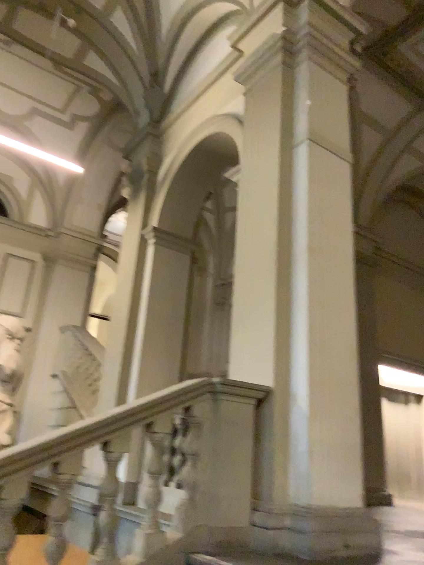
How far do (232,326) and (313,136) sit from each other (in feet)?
5.97

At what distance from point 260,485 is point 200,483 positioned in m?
0.44

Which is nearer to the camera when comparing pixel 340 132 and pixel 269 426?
pixel 269 426

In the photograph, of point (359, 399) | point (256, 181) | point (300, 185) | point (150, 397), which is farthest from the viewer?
point (256, 181)

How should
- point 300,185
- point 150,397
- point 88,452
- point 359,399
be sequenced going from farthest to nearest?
point 300,185, point 359,399, point 150,397, point 88,452

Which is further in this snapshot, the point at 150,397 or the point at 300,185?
the point at 300,185

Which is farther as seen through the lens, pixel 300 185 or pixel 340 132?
pixel 340 132

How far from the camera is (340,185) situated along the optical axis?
13.5ft

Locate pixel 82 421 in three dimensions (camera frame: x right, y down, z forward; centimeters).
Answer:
(-73, 78, 263)

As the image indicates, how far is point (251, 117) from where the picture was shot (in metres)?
4.51

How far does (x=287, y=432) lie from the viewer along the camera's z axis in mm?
3275

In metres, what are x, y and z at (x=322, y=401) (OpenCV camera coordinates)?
(0.78, 0.87, 3.38)

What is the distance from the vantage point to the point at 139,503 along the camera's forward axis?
278cm

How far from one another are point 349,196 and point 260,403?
6.56 ft

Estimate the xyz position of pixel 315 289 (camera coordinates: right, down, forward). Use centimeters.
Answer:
(80, 6, 366)

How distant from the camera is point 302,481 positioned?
124 inches

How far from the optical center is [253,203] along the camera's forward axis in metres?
4.12

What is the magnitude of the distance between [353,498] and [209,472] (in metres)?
1.10

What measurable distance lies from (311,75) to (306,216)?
1.49m

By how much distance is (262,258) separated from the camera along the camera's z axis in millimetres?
3801

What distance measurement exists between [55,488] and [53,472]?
0.26 feet

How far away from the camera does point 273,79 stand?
174 inches

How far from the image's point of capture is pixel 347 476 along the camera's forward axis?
3.34 m
